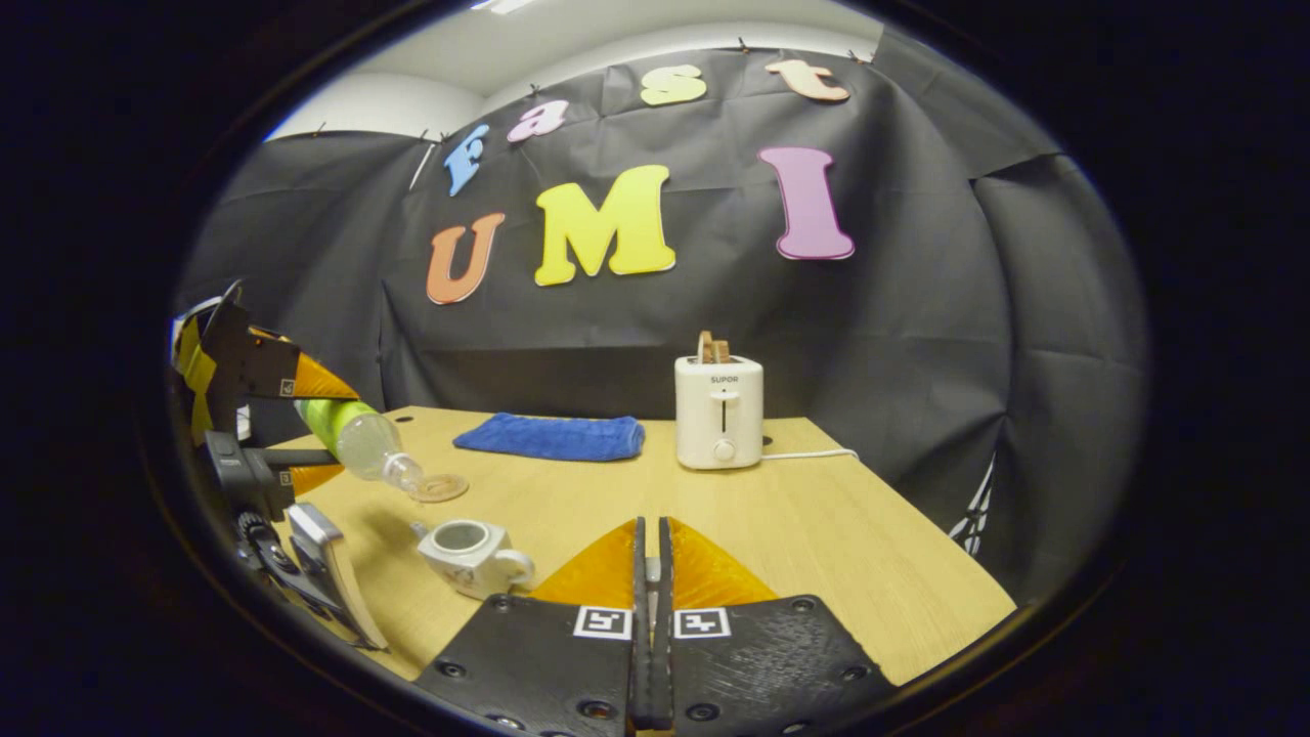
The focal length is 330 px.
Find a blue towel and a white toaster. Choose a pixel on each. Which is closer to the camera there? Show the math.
Blue towel: pixel (553, 438), depth ~ 55.2 cm
White toaster: pixel (716, 387), depth ~ 42.7 cm
Comparison: 42.7 < 55.2
Closer to the camera: white toaster
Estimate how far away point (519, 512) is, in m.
0.321
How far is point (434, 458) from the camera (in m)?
0.451
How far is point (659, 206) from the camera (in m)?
0.633
